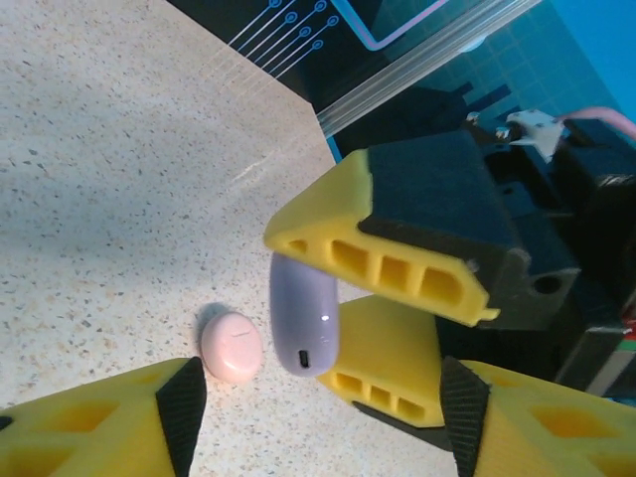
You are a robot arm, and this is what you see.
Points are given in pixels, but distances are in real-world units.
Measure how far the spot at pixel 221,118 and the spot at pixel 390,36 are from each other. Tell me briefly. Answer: approx 36.2 cm
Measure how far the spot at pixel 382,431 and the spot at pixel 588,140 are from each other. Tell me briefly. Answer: approx 38.4 cm
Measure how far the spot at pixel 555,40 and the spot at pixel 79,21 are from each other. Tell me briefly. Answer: approx 64.2 cm
